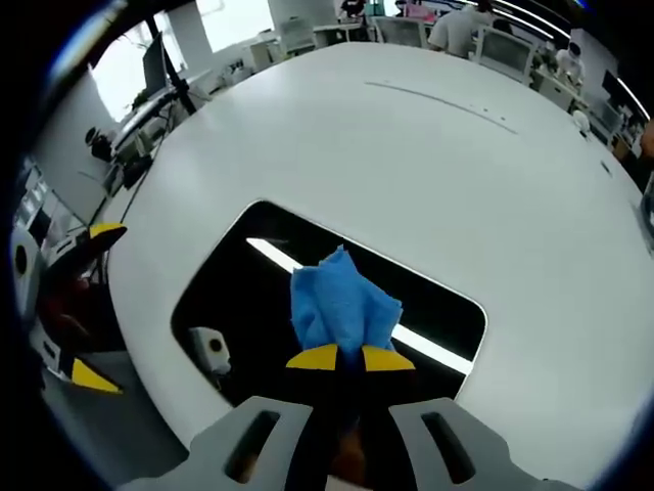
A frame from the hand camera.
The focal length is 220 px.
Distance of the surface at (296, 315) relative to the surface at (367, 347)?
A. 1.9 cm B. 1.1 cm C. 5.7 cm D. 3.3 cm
C. 5.7 cm
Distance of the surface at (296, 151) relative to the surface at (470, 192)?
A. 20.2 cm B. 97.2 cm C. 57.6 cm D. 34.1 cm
A. 20.2 cm
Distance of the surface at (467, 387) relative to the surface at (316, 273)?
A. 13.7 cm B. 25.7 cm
A. 13.7 cm
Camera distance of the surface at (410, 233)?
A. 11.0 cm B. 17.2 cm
B. 17.2 cm
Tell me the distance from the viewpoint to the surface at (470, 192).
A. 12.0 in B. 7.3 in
B. 7.3 in
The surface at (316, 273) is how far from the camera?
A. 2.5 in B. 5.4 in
B. 5.4 in
